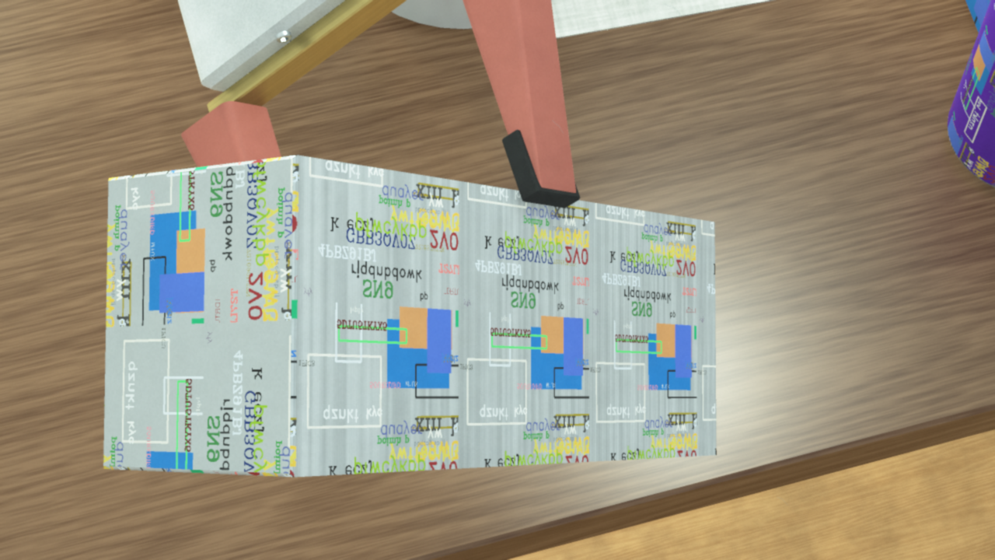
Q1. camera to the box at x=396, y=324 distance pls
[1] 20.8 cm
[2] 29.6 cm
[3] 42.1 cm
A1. 3

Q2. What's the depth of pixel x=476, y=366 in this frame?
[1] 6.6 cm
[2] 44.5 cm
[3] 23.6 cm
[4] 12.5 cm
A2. 2

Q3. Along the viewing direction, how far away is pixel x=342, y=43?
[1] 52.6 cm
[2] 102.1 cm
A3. 1

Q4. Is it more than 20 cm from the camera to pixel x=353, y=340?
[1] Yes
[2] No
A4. 1

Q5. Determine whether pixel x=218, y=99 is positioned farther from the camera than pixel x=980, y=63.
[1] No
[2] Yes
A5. 1

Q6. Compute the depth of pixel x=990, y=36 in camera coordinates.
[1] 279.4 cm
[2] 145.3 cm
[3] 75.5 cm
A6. 3

